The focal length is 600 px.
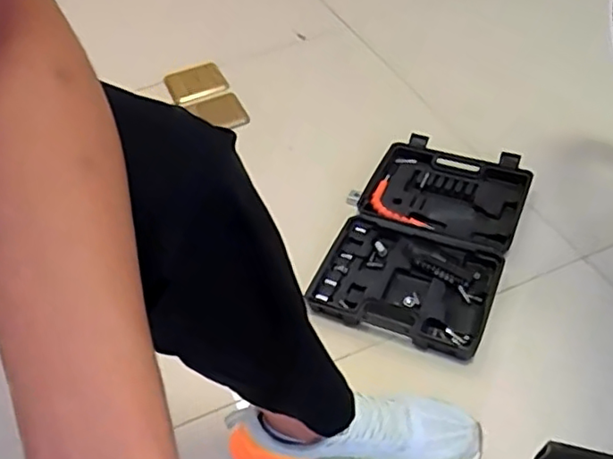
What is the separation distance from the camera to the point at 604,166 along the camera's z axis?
3.475 ft

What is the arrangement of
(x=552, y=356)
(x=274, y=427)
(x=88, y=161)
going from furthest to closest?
1. (x=552, y=356)
2. (x=274, y=427)
3. (x=88, y=161)

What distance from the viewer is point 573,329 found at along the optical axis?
847 millimetres

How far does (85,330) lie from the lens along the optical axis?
21.2 centimetres

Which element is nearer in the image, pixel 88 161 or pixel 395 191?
pixel 88 161

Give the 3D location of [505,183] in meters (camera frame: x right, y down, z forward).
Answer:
(0.328, -0.076, 0.995)

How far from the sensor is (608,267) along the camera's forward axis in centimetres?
88.0

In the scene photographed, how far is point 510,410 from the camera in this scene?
0.843m

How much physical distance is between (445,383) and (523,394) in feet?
0.415

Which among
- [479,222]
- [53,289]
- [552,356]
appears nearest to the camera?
[53,289]

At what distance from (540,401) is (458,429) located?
234 mm

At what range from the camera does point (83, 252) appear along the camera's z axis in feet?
0.738

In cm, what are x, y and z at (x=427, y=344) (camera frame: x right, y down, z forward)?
(16.0, 15.1, 79.5)

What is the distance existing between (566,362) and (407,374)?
22.5 centimetres

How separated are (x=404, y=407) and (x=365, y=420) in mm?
55

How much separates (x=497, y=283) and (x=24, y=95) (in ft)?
2.421

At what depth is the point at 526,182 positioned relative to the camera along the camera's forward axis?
99.1 cm

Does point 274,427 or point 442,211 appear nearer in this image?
point 274,427

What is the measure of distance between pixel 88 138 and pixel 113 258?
5.2cm

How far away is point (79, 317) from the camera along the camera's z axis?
8.43 inches

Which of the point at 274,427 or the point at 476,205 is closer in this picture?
the point at 274,427

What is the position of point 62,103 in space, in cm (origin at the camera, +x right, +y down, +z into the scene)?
(-9.8, -5.1, 24.3)

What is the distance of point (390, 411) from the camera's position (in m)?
0.676
